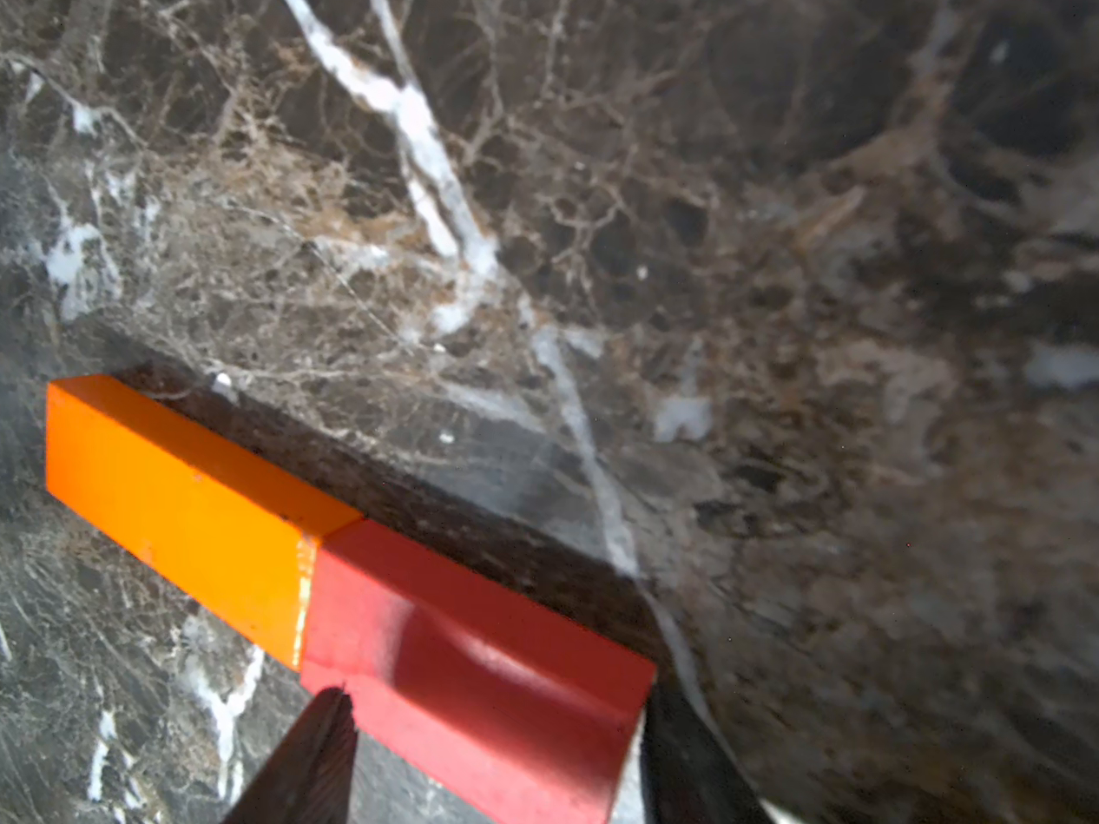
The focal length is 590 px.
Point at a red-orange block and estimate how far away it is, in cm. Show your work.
Location: (487, 688)
Edges: (308, 613), (620, 772)
Size in pixels = √((620 - 308)² + (772 - 613)²) = 350 px
Real size ≈ 5.9 cm
Depth = focal length · real size / size in pixels = 590 · 5.9 / 350 = 9.9 cm
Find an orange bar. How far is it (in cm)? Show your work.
Location: (209, 511)
Edges: (151, 567), (222, 438)
Size in pixels = √((222 - 151)² + (567 - 438)²) = 147 px
Real size ≈ 3.2 cm
Depth = focal length · real size / size in pixels = 590 · 3.2 / 147 = 12.8 cm
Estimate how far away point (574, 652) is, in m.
0.092
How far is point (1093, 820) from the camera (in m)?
0.072
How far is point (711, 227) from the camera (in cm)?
8.3
